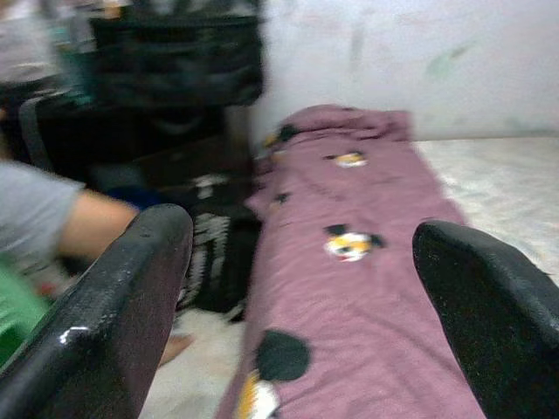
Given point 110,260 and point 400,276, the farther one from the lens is point 400,276.
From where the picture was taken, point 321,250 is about 0.743 metres away.
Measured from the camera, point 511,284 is 0.064 metres away.
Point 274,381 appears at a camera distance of 0.488 metres.
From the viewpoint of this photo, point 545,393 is 0.057 metres away.
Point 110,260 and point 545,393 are 0.078 metres apart.
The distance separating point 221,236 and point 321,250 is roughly 0.423 metres.
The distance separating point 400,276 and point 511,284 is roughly 0.621 metres.
